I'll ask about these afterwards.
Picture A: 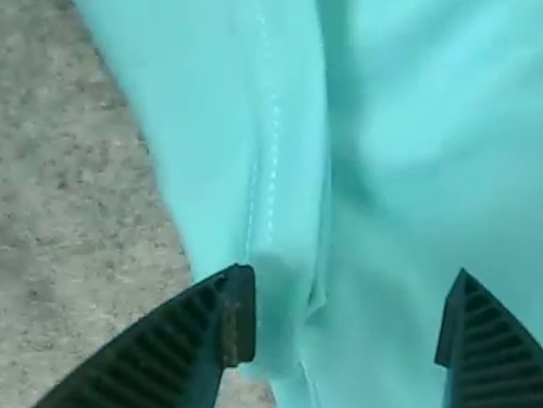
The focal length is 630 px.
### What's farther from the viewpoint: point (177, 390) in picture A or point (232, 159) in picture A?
Point (232, 159) in picture A.

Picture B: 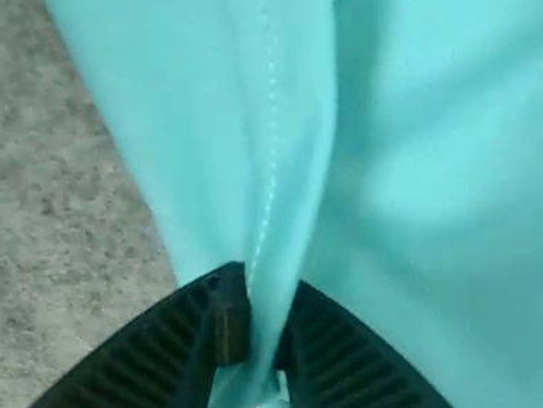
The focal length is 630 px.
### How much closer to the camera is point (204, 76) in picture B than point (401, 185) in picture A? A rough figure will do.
1 inch.

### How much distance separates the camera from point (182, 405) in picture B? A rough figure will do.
4 inches.

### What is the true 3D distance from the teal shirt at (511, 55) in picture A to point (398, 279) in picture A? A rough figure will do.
2 inches.

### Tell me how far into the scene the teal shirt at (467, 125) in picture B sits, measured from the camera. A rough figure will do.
5 inches.

